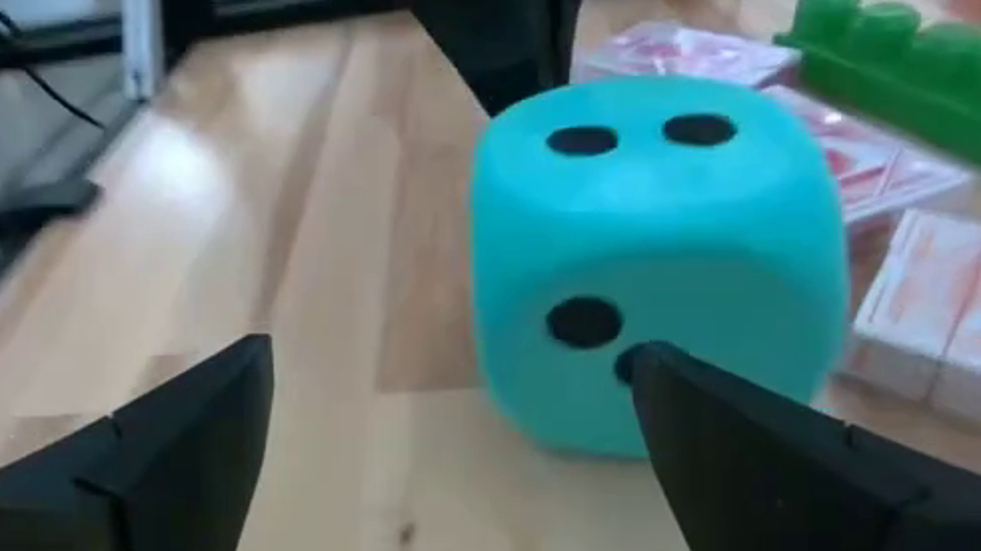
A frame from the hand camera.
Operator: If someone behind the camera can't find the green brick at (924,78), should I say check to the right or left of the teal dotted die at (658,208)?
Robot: right
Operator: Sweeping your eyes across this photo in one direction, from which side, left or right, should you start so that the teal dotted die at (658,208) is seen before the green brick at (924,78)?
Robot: left
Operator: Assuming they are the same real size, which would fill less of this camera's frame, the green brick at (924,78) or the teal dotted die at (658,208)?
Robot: the green brick
